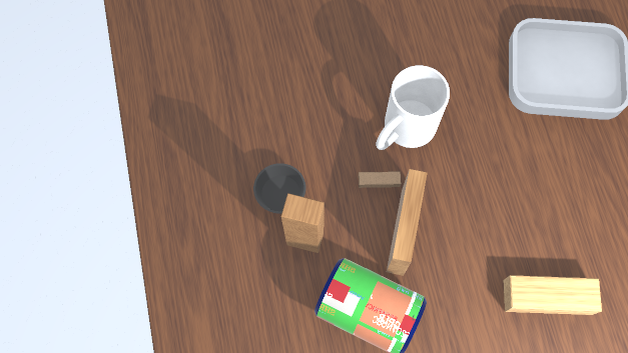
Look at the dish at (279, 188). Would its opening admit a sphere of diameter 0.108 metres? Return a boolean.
false
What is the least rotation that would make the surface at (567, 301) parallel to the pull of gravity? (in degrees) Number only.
90
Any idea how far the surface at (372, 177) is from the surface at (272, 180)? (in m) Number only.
0.125
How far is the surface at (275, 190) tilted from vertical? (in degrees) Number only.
90
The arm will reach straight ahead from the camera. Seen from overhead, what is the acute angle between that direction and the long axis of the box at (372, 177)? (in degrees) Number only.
89
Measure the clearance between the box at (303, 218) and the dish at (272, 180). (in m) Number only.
0.011
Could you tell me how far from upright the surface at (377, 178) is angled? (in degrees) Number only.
89
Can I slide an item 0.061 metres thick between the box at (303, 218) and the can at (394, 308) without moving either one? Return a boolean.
false
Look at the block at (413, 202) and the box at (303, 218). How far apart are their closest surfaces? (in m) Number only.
0.085
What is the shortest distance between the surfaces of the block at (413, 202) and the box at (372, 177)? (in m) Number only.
0.004
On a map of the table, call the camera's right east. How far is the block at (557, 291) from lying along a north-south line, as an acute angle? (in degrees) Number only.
86
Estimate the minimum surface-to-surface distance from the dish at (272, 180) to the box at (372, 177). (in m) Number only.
0.067
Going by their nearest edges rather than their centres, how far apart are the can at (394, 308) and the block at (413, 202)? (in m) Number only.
0.015
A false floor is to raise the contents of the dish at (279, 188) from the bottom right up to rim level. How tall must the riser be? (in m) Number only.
0.023
